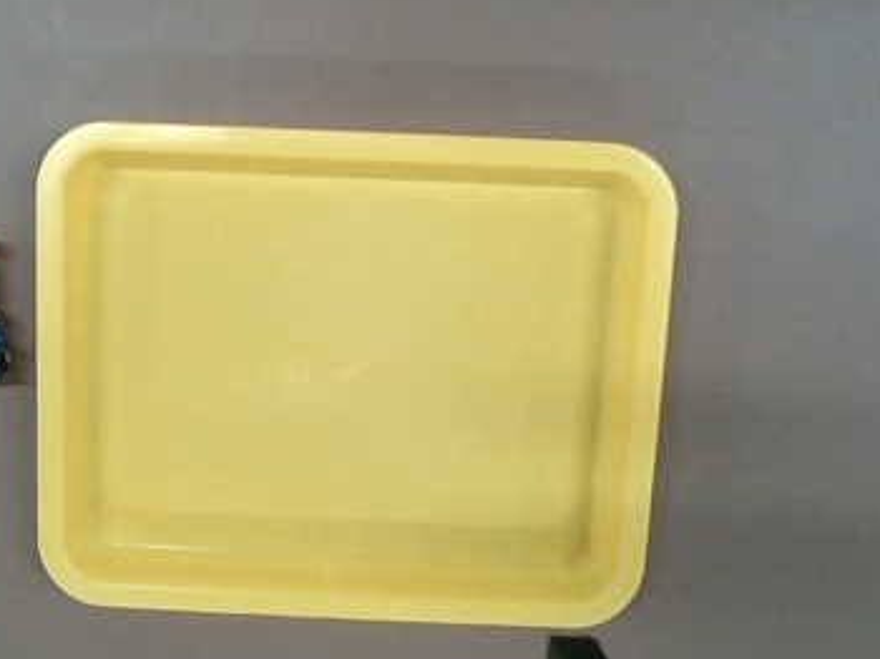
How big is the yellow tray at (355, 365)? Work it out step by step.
Actual size: about 33.4 cm
Opposite edges: (38, 361), (659, 387)
Size in the image = sqrt((659 - 38)^2 + (387 - 361)^2) = 622 px
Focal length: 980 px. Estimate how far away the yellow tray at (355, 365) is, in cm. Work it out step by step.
Depth = focal length * actual size / size in the image = 980 * 33.4 / 622 = 52.6 cm
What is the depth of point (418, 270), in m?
0.538
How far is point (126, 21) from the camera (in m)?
0.523
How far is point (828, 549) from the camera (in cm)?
55.5
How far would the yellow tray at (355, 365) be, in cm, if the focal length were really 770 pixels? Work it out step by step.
Depth = focal length * actual size / size in the image = 770 * 33.4 / 622 = 41.3 cm
